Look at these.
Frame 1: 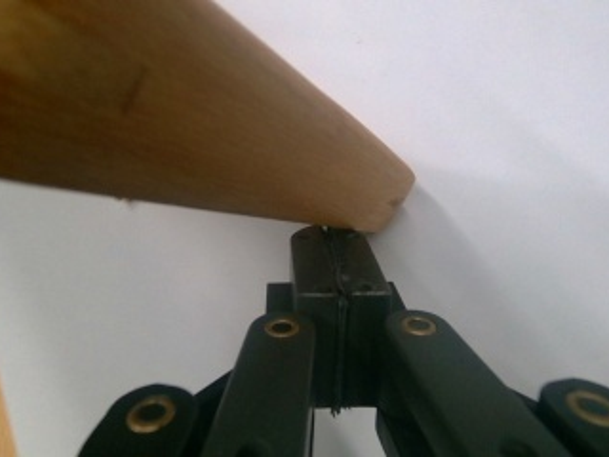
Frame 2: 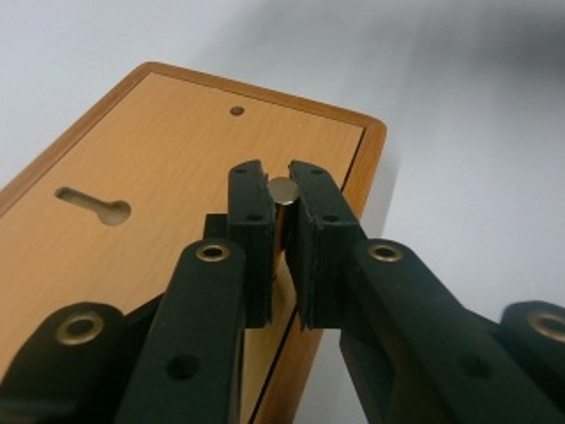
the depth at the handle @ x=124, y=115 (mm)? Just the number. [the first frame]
43
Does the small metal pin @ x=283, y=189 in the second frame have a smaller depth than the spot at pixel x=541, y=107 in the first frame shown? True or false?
true
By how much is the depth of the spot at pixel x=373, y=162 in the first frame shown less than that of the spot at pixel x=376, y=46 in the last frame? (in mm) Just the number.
163
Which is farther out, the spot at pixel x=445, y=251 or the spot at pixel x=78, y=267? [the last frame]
spot at pixel x=445, y=251
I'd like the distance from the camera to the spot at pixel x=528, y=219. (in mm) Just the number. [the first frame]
129
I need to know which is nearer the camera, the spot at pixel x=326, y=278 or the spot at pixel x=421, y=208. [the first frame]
spot at pixel x=326, y=278
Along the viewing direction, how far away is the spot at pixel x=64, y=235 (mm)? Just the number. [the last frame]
124
